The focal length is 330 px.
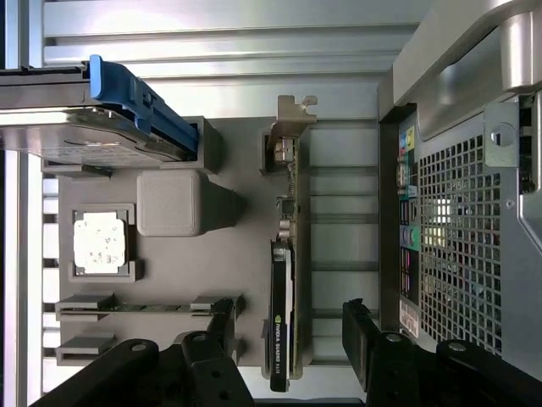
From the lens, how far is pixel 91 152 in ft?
0.647

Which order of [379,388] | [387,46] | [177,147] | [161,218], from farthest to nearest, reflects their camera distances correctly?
[387,46]
[177,147]
[161,218]
[379,388]

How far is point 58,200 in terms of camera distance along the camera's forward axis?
0.295 meters

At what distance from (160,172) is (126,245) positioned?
156 millimetres

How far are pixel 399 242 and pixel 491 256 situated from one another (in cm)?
11.8

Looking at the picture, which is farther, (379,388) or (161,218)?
(161,218)

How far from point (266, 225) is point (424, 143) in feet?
0.438

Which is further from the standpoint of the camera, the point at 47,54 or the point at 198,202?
the point at 47,54

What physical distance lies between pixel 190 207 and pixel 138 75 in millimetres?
212

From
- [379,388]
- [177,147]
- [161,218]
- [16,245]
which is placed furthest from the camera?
[16,245]

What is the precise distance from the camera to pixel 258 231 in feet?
0.913

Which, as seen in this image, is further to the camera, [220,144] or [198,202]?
[220,144]

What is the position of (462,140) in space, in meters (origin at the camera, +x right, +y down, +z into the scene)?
(0.095, -0.033, 0.163)

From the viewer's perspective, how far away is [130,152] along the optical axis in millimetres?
202

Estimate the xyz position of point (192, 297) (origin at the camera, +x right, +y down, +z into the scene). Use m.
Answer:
(-0.065, 0.075, 0.280)

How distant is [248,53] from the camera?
0.286m

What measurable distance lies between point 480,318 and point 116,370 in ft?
0.488

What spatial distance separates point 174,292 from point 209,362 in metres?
0.207

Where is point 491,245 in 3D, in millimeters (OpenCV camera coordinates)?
(93, 16, 138)

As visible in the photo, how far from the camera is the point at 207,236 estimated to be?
11.04 inches

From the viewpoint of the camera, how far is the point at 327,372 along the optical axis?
0.915 ft

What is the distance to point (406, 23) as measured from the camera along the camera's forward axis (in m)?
0.275

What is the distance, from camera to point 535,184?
4.85 inches
